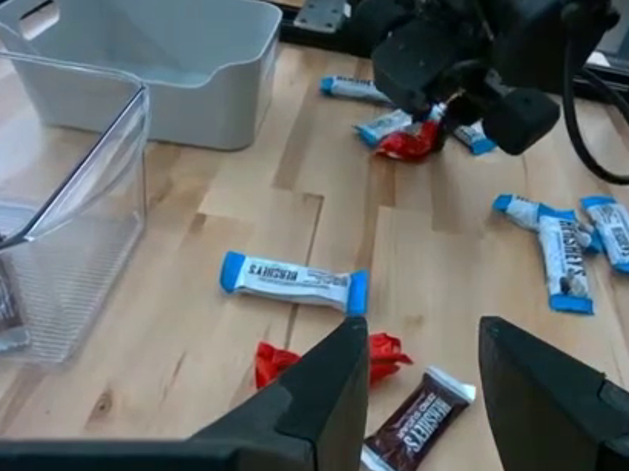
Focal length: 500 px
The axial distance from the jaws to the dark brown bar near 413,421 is 11.6 centimetres.
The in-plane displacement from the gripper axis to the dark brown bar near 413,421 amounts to 0.7 centimetres right and 11.7 centimetres down.
